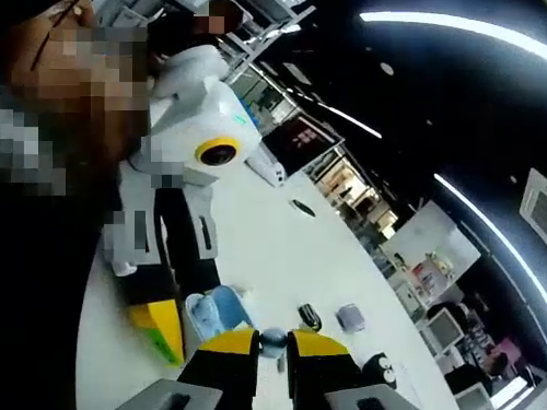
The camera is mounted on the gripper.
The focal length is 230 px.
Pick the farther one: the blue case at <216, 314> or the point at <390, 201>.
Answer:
point at <390, 201>
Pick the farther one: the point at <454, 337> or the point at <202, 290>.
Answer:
point at <454, 337>
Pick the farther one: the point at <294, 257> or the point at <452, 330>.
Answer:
point at <452, 330>
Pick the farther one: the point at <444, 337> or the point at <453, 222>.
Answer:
point at <453, 222>
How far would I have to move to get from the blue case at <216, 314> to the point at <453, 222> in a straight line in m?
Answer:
5.47
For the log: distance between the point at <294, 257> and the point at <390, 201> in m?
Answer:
5.33
